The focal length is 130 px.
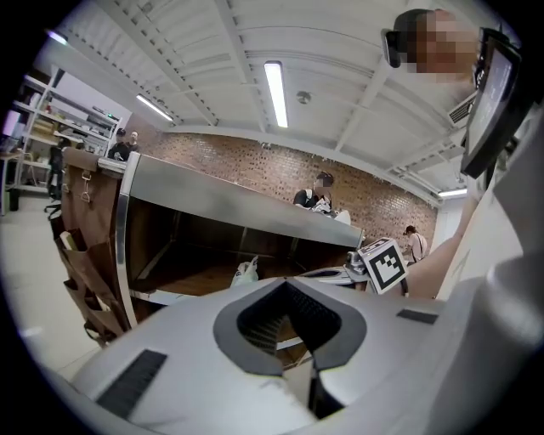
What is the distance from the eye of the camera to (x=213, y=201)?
0.23 metres

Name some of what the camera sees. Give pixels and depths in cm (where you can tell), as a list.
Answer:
- bag [244,271]
- shelf [229,207]: 24.2 cm

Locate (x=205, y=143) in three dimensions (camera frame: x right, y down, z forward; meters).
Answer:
(-1.695, -1.762, 2.632)

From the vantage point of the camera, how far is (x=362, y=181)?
94.28 inches

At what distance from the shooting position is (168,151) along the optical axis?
2.66 metres

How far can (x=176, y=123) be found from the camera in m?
2.55

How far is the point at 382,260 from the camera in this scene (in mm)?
168

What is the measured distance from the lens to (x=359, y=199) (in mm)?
2391

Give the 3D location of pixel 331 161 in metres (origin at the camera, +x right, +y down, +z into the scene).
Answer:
(1.173, -1.166, 2.474)

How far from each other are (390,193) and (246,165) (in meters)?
3.29

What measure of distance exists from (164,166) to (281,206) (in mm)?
247

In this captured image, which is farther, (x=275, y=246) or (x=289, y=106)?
(x=289, y=106)

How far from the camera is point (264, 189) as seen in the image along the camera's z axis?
8.371ft

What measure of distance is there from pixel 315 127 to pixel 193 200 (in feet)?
8.93

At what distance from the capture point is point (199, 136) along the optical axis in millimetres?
2647

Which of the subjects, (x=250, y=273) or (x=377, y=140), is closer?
(x=250, y=273)

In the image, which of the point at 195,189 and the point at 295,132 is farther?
the point at 295,132

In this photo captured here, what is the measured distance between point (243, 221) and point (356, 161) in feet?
9.99
